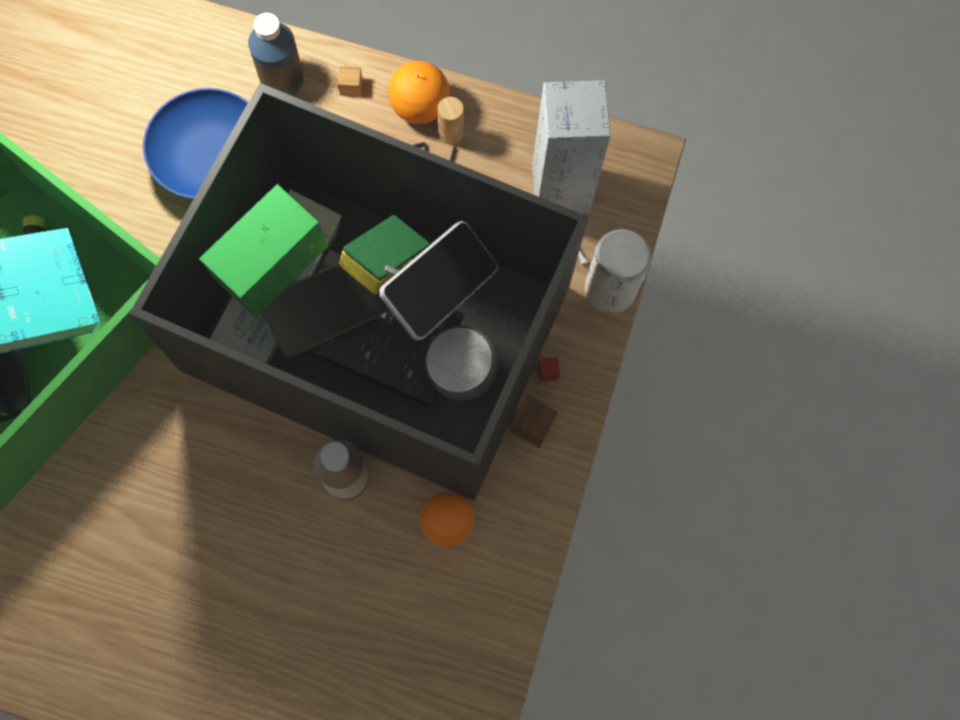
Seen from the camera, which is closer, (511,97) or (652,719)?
(511,97)

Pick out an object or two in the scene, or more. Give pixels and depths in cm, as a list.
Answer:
- cube [533,421]: 130.7 cm
- sponge [381,252]: 122.8 cm

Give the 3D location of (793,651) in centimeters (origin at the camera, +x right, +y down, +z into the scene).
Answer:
(58.7, 54.6, 205.1)

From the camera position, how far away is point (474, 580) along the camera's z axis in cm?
129.4

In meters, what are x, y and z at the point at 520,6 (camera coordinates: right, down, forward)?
(0.090, -0.788, 2.444)

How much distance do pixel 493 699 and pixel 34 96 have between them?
985 mm

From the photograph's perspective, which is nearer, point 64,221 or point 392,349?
point 392,349

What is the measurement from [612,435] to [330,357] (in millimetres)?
1001

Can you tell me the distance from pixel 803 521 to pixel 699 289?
0.51 meters

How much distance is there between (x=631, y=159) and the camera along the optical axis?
4.778 ft

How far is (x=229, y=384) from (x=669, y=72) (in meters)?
1.47

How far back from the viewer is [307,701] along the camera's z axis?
4.104ft

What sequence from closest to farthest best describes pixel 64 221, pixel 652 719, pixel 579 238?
pixel 579 238
pixel 64 221
pixel 652 719

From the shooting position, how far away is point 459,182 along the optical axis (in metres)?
1.23

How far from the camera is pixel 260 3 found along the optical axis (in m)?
2.43

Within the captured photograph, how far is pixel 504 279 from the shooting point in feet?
4.60

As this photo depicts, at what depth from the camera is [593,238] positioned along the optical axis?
1423mm

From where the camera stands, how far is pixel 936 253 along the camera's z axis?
2.29 metres
